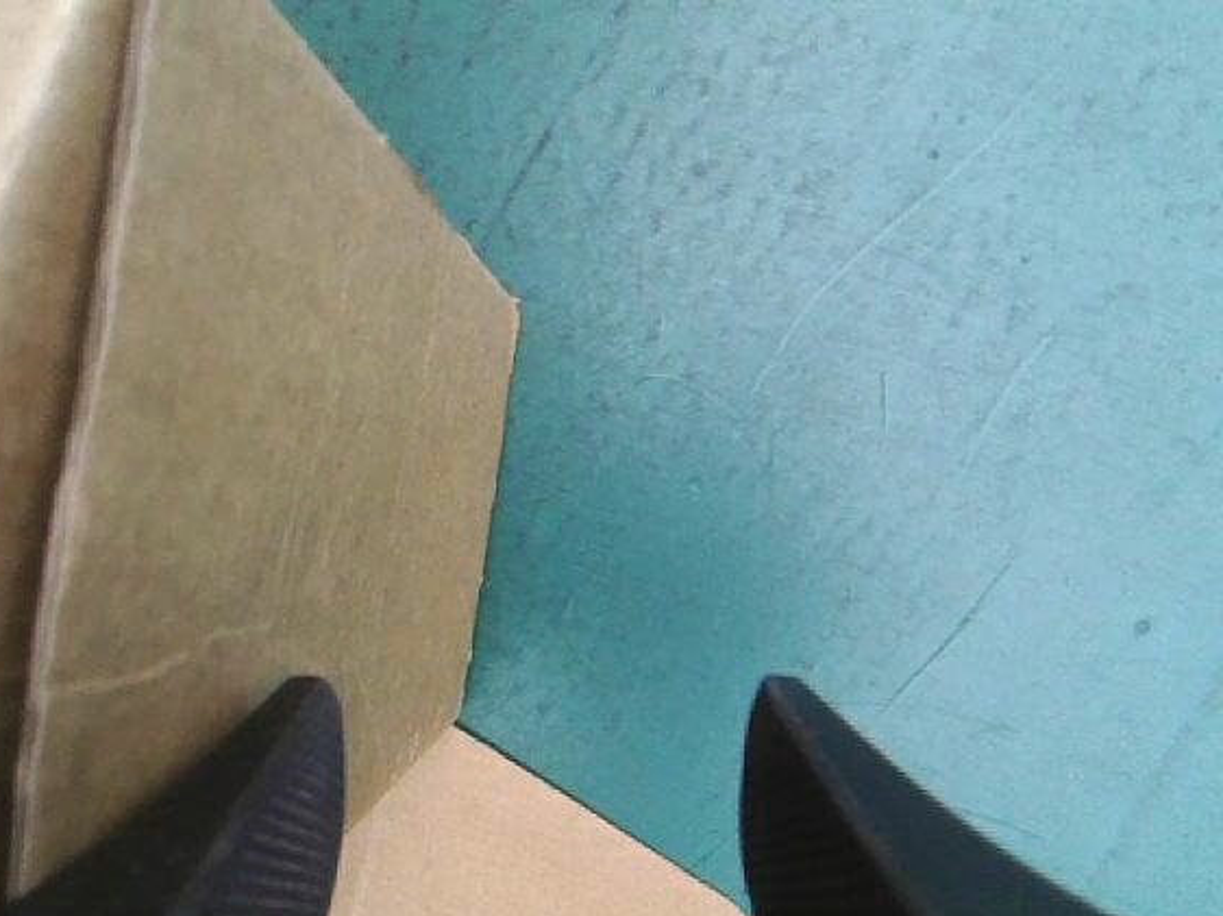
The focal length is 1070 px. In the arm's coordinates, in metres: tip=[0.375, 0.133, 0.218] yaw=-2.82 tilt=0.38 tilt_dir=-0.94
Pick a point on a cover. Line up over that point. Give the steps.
Cover: at (540, 914)
Going straight down, the gripper lands at: (595, 604)
Error right in the image: about -0.012 m
Error up in the image: about -0.076 m
Image right, in the arm's axes = (cos(yaw), sin(yaw)) = (cos(-2.82), sin(-2.82)) = (-0.949, -0.316)
Image up, in the arm's axes = (-sin(yaw), cos(yaw)) = (0.316, -0.949)
Move = error right * image right + error up * image up = -0.012 * (-0.949, -0.316) + (-0.076) * (0.316, -0.949) = (-0.013, 0.076) m
Goal = tip + move = (0.375, 0.133) + (-0.013, 0.076) = (0.362, 0.209) m
Distance to move = sqrt((-0.013)^2 + 0.076^2) = 0.077 m
Lined up to begin with (within 0.02 m)? 0.077 >= 0.02, so no
